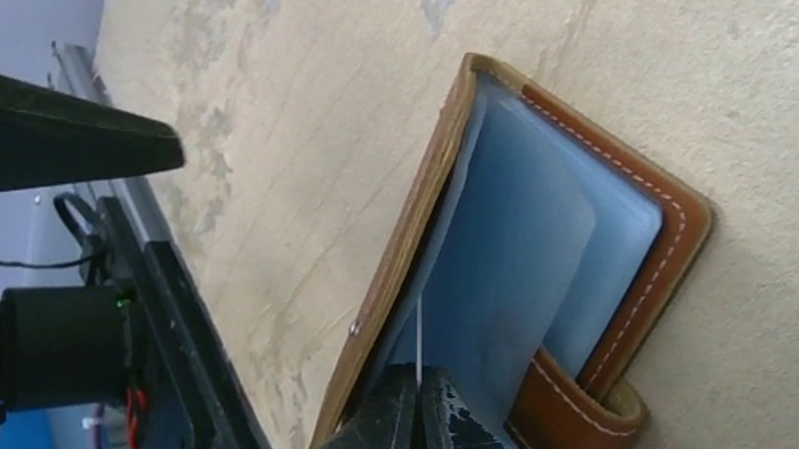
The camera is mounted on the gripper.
1. Determine the axial distance between the fingertips and the brown card holder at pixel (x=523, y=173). [cm]
Approx. 3.9 cm.
2. How far must I translate sideways so my jaws align with the brown card holder? [cm]
Maybe 2.3 cm to the right.
